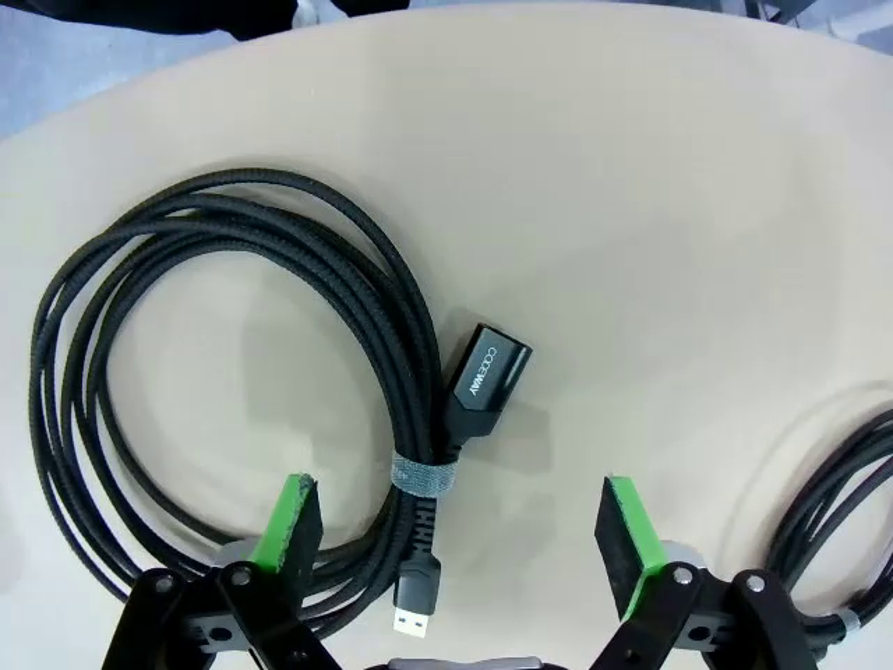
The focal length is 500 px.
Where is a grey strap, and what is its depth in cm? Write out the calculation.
Location: (419, 475)
Opposite edges: (390, 473), (452, 482)
Apparent size = √((452 - 390)² + (482 - 473)²) = 63 px
True size ≈ 1.9 cm
Depth = focal length · true size / apparent size = 500 · 1.9 / 63 = 15.1 cm
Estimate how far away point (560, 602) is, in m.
0.18
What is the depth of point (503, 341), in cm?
14.2
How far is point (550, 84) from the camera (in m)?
0.13
